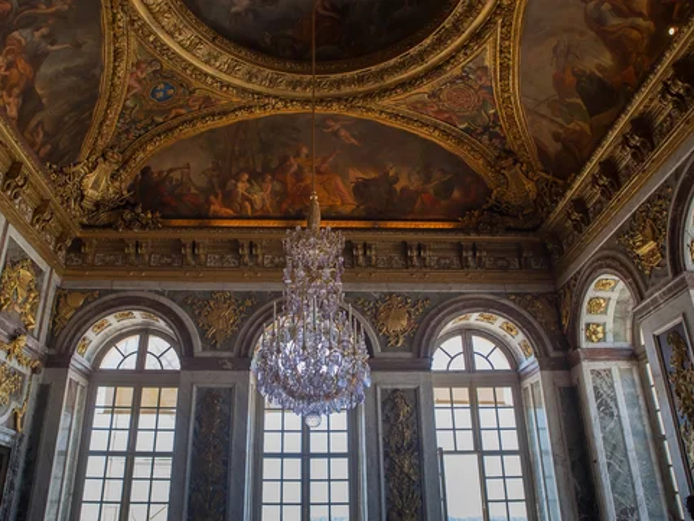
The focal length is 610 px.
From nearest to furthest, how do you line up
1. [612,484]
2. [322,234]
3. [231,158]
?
[322,234] → [612,484] → [231,158]

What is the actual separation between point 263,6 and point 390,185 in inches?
152

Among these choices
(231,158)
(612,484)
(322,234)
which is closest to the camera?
(322,234)

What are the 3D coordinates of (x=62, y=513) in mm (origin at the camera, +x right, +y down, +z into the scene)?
(-4503, 4003, 9484)

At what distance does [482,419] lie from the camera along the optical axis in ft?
35.8

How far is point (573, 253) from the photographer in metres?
10.3

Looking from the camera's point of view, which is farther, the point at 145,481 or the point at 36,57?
the point at 145,481

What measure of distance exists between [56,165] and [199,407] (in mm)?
4504

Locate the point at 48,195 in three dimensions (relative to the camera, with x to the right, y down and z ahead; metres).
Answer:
(-4.68, -1.02, 9.37)

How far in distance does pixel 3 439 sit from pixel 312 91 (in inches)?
275

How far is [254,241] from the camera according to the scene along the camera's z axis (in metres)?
10.7

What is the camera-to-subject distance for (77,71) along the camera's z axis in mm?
8870

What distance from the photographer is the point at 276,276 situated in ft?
35.1

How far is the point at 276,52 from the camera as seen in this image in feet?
31.8

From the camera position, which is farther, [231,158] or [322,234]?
[231,158]

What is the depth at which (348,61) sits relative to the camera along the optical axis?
983 centimetres

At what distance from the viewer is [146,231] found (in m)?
10.6

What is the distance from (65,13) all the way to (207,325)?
5167 mm

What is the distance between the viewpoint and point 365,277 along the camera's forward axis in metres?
10.8

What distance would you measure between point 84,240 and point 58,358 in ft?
6.94

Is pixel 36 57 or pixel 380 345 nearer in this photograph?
pixel 36 57

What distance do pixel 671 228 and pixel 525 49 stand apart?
3431 mm

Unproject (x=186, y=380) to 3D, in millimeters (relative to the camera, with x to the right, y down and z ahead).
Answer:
(-2627, 1964, 9921)
